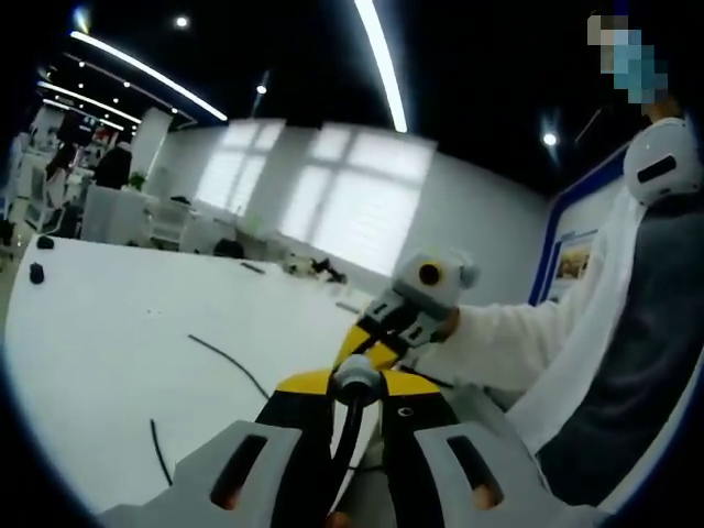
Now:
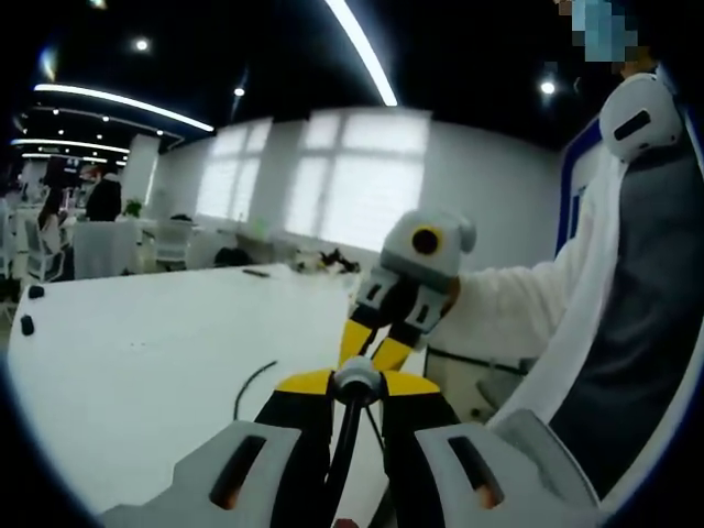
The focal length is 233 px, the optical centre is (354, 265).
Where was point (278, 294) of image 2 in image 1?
[274, 290]
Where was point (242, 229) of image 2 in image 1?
[238, 222]
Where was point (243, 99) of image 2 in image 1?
[264, 97]
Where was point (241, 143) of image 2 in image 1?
[251, 138]
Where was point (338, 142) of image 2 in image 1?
[344, 156]
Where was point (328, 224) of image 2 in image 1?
[321, 233]
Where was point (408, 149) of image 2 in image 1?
[409, 174]
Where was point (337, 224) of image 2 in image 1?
[329, 235]
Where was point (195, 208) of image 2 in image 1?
[195, 193]
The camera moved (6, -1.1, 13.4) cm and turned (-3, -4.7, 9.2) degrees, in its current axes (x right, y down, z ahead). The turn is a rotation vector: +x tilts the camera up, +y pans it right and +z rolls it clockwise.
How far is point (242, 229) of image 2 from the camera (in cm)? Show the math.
Match in image 1: (238, 222)
Lens distortion: too large to triangulate
Depth ≈ 307.7 cm
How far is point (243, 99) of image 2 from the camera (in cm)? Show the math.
Match in image 1: (264, 97)
Lens distortion: too large to triangulate
Depth ≈ 271.9 cm
